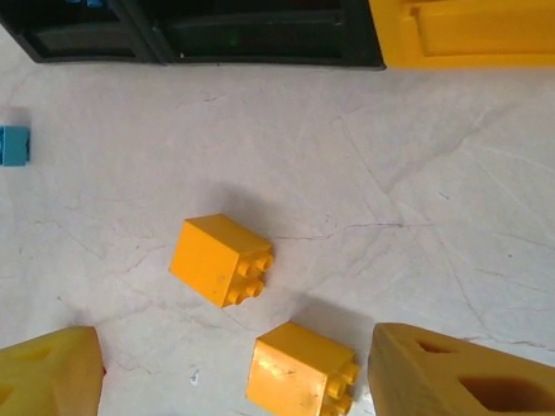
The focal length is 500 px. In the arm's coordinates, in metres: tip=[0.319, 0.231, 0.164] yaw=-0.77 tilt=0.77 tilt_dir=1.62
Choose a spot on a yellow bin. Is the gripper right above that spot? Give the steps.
Yellow bin: at (510, 25)
Spot straight below the gripper: (433, 254)
Gap right in the picture ≈ 0.036 m
Gap up in the picture ≈ 0.082 m
Picture right, in the arm's axes = (cos(yaw), sin(yaw)) = (cos(-0.77), sin(-0.77)) = (0.718, -0.696)
Picture up, in the arm's axes = (-sin(yaw), cos(yaw)) = (0.696, 0.718)
Move = gap right * picture right + gap up * picture up = 0.036 * (0.718, -0.696) + 0.082 * (0.696, 0.718) = (0.083, 0.034) m
New position = tip + move = (0.319, 0.231) + (0.083, 0.034) = (0.402, 0.265) m
Length of the move = sqrt(0.083^2 + 0.034^2) = 0.090 m
Lined up (within 0.02 m)? 0.090 >= 0.02, so no
